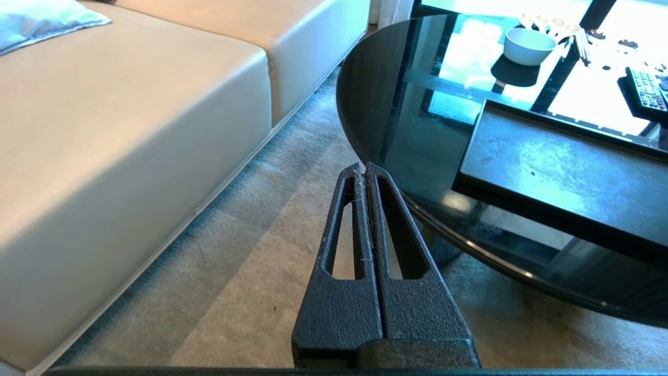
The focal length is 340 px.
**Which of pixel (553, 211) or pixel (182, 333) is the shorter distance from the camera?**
pixel (553, 211)

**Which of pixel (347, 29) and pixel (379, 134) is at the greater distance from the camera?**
pixel (347, 29)

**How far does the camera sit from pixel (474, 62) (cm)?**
82.4

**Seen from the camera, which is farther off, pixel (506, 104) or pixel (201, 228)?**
pixel (201, 228)

